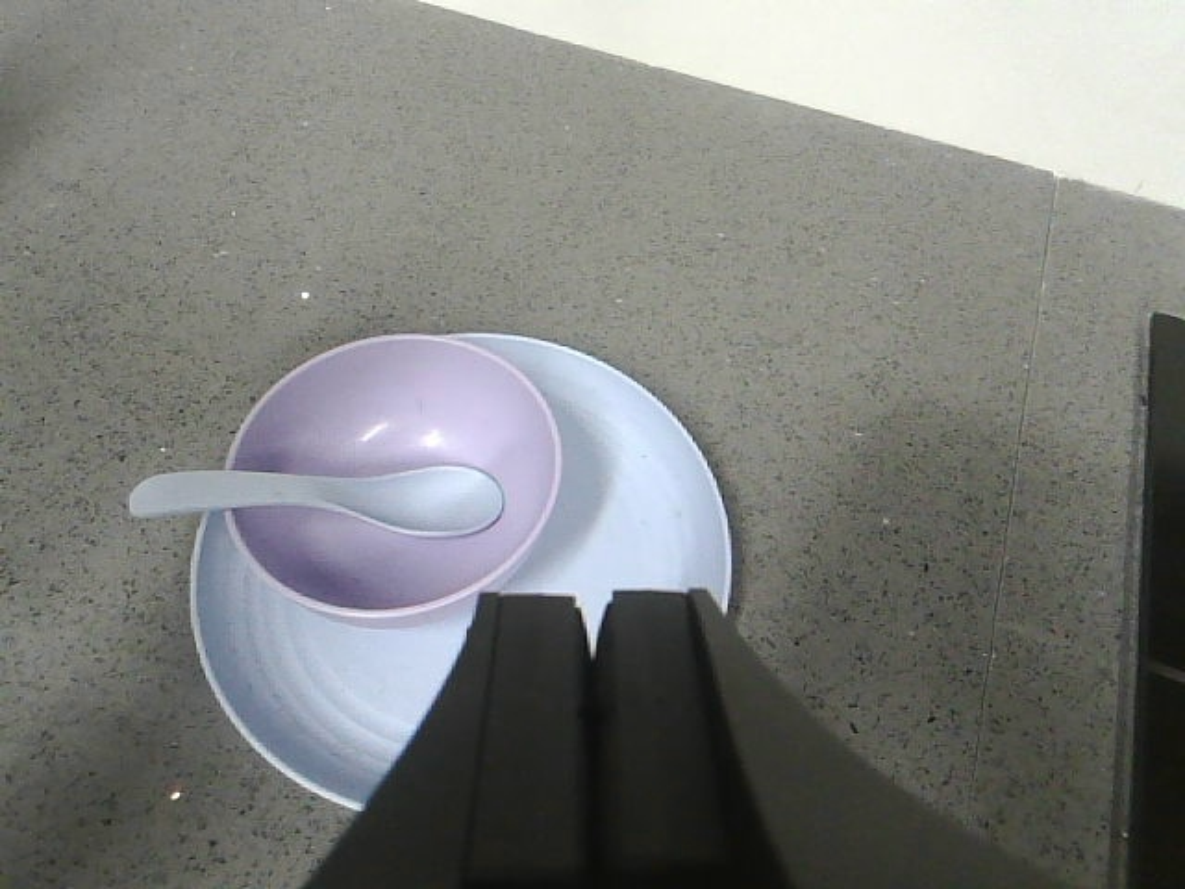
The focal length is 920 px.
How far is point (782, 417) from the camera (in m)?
0.458
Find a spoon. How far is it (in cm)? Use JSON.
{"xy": [434, 500], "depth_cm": 40.2}
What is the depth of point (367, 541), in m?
0.392
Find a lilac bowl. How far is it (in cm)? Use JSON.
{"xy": [376, 406], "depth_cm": 41.0}
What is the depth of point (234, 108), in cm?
57.8
